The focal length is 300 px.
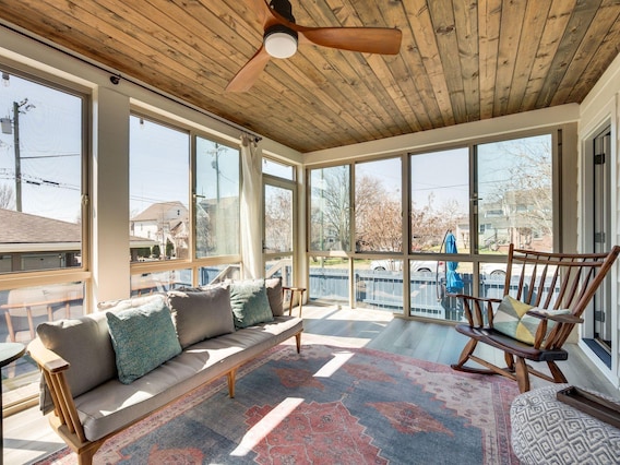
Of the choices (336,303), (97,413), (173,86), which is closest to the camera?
(97,413)

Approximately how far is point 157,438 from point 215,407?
40 cm

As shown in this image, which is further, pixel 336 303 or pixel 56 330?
pixel 336 303

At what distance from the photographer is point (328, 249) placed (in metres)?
5.00

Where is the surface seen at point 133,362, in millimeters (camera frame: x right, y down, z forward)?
(-1039, 769, 1779)

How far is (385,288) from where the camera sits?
456 cm

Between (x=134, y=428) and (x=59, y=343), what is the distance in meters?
0.75

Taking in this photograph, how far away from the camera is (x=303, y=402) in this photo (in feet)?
7.16

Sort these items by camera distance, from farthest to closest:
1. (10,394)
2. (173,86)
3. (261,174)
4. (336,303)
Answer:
(336,303), (261,174), (173,86), (10,394)

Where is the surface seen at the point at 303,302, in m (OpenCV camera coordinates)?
(-0.10, 1.18, 5.07)

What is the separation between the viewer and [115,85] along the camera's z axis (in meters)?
2.56

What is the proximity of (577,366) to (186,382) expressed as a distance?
132 inches

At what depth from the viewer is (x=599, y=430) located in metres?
1.29

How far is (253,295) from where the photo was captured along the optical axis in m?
2.84

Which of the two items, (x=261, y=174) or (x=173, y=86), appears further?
(x=261, y=174)

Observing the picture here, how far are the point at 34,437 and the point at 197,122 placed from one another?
2873mm

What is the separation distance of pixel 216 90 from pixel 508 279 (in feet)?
10.8

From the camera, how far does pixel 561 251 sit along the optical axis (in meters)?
3.39

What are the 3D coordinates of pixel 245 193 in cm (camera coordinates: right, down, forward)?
(-82, -49, 384)

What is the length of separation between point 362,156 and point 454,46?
94.8 inches

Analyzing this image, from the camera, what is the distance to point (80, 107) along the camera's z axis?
247 cm

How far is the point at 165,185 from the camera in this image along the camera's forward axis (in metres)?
3.07
